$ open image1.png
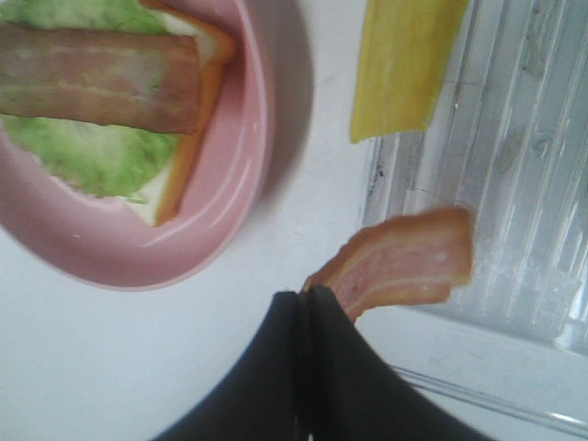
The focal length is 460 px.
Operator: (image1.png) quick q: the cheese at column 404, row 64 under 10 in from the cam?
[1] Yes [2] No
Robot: [1]
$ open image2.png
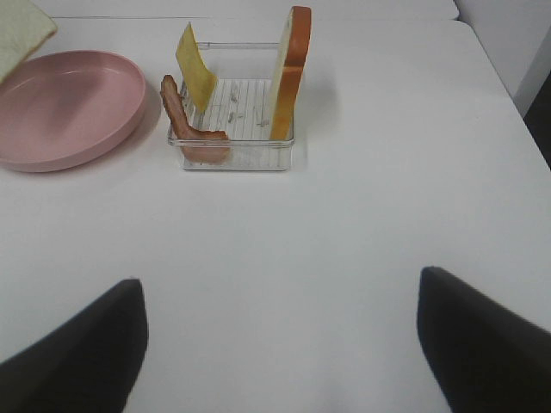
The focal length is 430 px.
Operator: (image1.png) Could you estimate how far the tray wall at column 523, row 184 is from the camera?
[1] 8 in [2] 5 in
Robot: [1]
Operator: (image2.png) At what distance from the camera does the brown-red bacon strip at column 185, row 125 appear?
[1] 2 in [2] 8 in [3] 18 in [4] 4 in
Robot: [3]
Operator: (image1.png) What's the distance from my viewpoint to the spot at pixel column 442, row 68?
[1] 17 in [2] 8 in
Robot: [2]
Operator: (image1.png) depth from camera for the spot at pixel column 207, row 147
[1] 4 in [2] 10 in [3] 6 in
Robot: [2]
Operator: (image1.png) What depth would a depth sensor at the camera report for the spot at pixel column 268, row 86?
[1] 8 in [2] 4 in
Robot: [1]
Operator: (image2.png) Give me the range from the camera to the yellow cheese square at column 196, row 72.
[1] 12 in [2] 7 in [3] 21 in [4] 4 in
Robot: [3]
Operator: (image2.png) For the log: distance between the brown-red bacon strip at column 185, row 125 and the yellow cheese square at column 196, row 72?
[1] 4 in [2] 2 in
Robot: [1]
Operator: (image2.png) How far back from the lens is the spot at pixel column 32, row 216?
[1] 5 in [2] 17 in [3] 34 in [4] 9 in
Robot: [2]
